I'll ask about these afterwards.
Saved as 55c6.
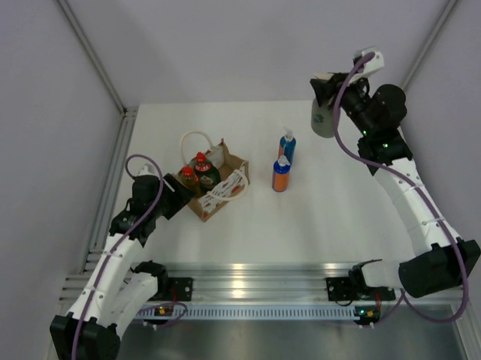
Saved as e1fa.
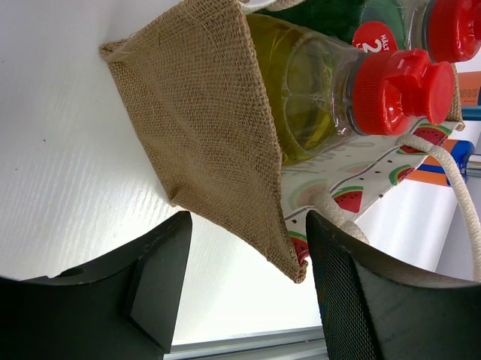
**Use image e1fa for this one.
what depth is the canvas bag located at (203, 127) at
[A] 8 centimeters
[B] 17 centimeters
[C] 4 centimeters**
[B] 17 centimeters

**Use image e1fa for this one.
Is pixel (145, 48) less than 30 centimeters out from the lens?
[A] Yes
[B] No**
[A] Yes

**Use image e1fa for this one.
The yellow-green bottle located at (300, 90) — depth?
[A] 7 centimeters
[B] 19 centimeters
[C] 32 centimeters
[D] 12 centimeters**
[D] 12 centimeters

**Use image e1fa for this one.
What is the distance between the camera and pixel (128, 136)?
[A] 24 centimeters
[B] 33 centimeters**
[A] 24 centimeters

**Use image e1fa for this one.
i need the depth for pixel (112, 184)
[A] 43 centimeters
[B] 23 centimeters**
[B] 23 centimeters

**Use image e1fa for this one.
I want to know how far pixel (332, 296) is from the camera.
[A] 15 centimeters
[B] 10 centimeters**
[B] 10 centimeters

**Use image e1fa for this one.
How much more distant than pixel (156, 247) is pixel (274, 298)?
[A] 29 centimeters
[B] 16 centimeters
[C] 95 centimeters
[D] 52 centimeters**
[A] 29 centimeters

